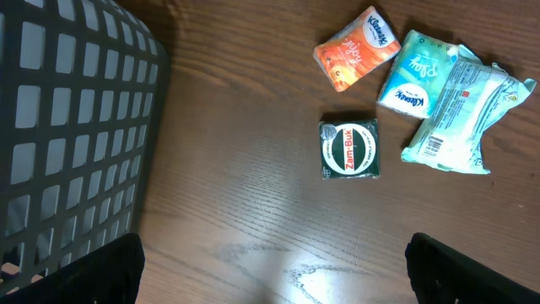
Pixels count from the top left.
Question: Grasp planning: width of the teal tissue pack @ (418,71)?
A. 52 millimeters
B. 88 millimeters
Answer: A. 52 millimeters

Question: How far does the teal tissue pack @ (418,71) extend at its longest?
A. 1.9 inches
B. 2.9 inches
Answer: B. 2.9 inches

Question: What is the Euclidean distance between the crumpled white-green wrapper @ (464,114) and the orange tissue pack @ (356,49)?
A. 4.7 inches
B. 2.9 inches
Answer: A. 4.7 inches

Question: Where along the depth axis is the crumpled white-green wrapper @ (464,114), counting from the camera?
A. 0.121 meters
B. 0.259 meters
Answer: B. 0.259 meters

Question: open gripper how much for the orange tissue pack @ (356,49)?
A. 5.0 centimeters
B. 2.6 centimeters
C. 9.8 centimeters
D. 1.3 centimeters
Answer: A. 5.0 centimeters

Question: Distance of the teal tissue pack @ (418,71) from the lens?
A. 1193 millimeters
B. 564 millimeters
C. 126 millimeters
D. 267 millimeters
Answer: D. 267 millimeters

